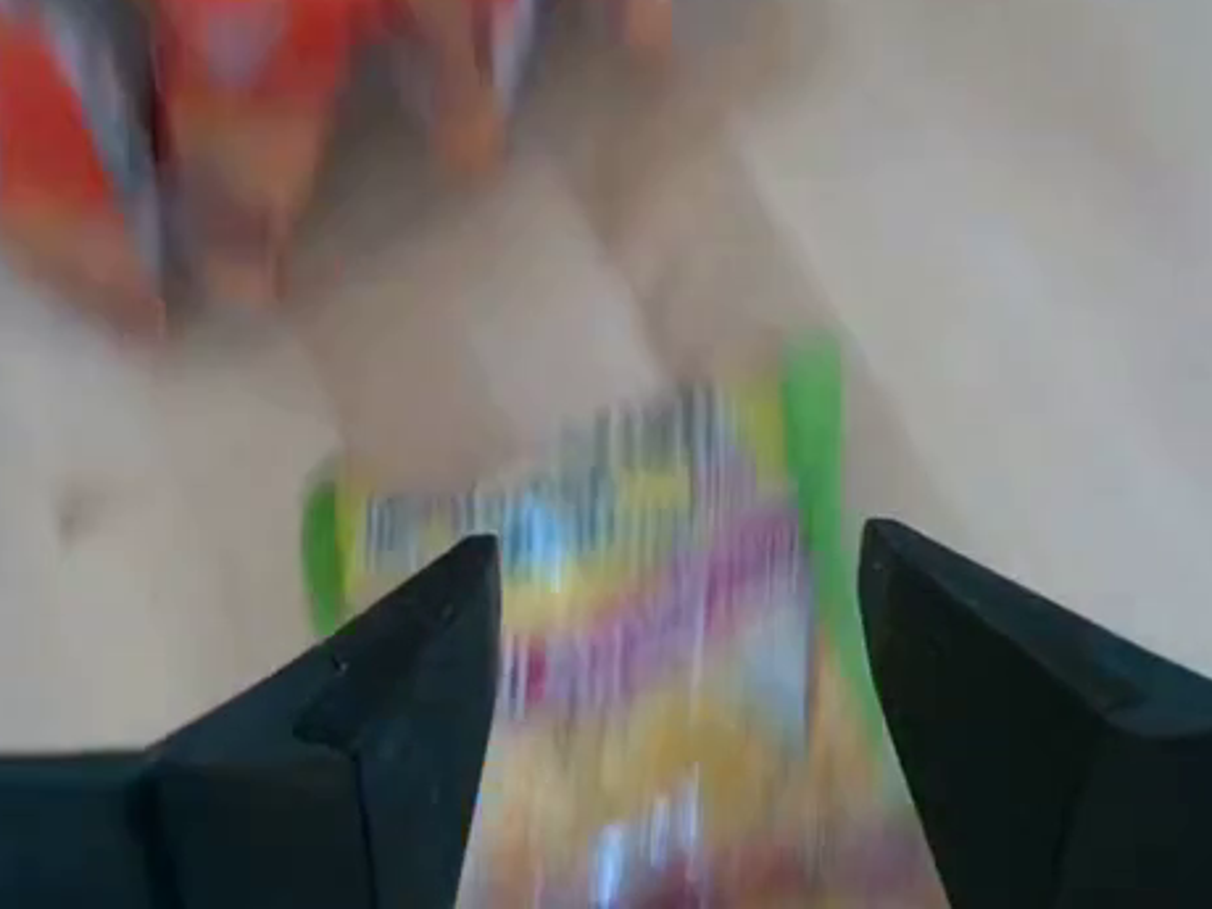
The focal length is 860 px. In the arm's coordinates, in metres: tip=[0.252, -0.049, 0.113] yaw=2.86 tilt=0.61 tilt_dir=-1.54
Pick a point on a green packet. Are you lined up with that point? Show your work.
Green packet: at (615, 633)
Going straight down, the gripper lands at: (704, 593)
Gap right in the image ≈ -0.016 m
Gap up in the image ≈ -0.008 m
Image right, in the arm's axes = (cos(yaw), sin(yaw)) = (cos(2.86), sin(2.86)) = (-0.961, 0.278)
Image up, in the arm's axes = (-sin(yaw), cos(yaw)) = (-0.278, -0.961)
Move = gap right × image right + gap up × image up = -0.016 × (-0.961, 0.278) + (-0.008) × (-0.278, -0.961) = (0.018, 0.003) m
New position = tip + move = (0.252, -0.049) + (0.018, 0.003) = (0.270, -0.046) m
Length of the move = √(0.018² + 0.003²) = 0.018 m
Lined up (within 0.02 m)? 0.018 < 0.02, so yes
